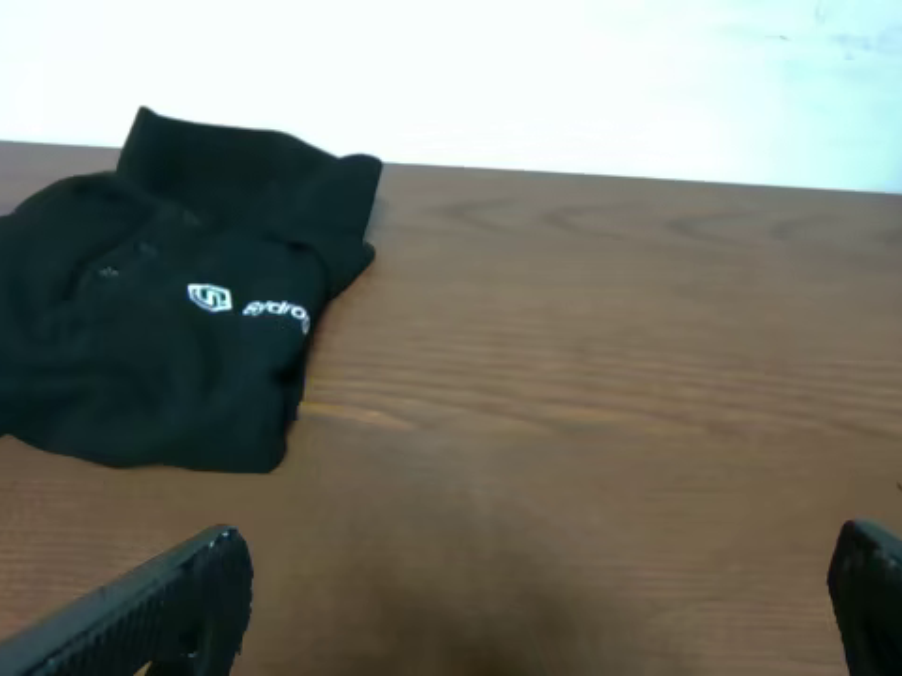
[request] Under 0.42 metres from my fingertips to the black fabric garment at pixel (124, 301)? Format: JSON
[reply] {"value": true}
